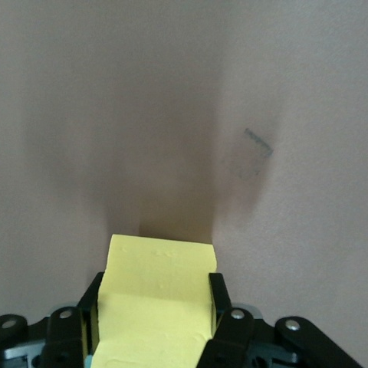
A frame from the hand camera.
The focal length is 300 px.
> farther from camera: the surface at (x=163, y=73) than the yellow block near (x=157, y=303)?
Yes.
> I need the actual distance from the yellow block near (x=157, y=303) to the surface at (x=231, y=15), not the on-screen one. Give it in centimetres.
14.5cm.
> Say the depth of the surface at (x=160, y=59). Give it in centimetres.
16.0cm.
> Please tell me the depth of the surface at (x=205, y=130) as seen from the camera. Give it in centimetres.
16.6cm.
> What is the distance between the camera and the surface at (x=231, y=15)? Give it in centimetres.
15.1cm.
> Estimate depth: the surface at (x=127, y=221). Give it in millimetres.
186mm.
